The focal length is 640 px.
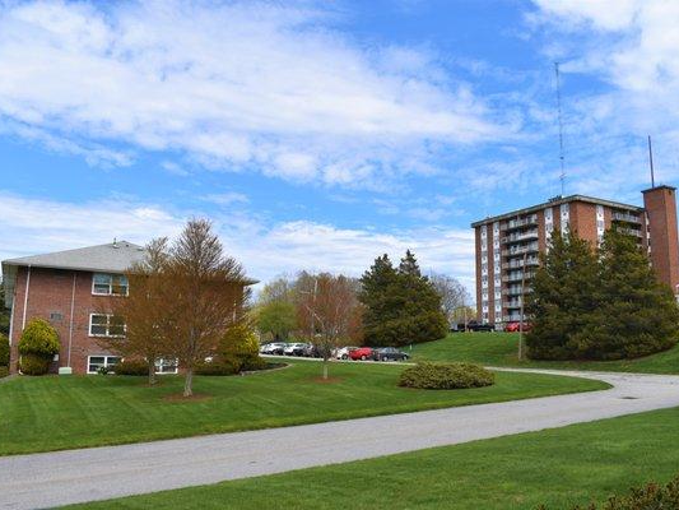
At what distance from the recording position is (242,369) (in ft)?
111

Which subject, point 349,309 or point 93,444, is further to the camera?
point 349,309

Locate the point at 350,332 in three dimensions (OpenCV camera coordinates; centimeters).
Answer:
(56, 373, 3103)

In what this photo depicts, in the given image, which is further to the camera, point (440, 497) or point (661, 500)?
point (440, 497)

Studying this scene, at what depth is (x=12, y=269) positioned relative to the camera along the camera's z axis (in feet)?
117

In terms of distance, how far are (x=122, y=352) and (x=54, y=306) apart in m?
10.6

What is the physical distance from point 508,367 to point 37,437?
33660 mm

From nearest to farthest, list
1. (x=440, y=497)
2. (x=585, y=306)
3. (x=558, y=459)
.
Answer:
(x=440, y=497)
(x=558, y=459)
(x=585, y=306)

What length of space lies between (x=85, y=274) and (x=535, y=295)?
30.9 meters

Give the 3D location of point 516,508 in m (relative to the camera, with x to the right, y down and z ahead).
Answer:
(1.79, 2.56, 6.46)

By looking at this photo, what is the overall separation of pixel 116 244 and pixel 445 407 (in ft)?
88.4

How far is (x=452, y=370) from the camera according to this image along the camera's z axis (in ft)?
86.0

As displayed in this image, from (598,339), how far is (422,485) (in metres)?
37.7

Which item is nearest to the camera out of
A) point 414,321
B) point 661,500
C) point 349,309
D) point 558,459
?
point 661,500

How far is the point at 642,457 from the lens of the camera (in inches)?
353

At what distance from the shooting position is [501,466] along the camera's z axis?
345 inches

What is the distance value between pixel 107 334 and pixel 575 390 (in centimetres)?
2173

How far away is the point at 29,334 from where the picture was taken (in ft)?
104

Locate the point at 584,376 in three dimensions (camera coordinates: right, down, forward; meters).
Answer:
(12.53, 6.23, 32.67)

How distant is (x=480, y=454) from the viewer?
9.96 m

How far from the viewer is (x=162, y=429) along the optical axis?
17.3 m

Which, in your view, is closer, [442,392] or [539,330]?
[442,392]

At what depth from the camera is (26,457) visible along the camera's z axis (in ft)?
46.0
